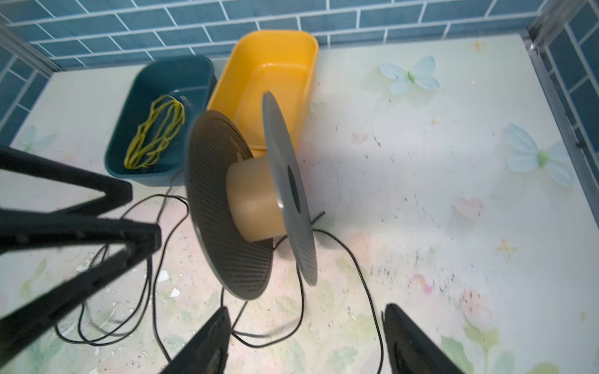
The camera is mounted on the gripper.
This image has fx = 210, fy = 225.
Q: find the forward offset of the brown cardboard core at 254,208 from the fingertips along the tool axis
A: 4.6 in.
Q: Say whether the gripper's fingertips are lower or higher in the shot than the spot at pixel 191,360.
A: Higher.
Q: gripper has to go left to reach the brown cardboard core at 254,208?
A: Yes.
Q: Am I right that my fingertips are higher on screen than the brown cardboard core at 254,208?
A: No.
